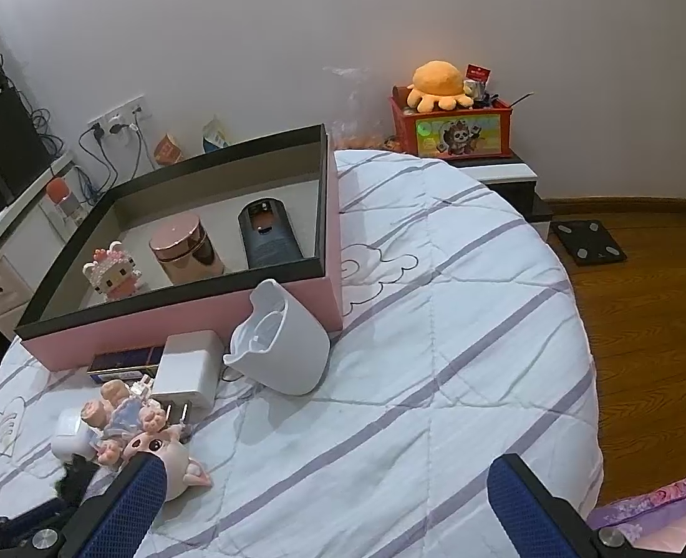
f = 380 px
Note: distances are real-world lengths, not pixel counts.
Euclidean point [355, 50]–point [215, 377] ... 1123 millimetres
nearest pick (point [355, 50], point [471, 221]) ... point [471, 221]
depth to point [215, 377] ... 233 millimetres
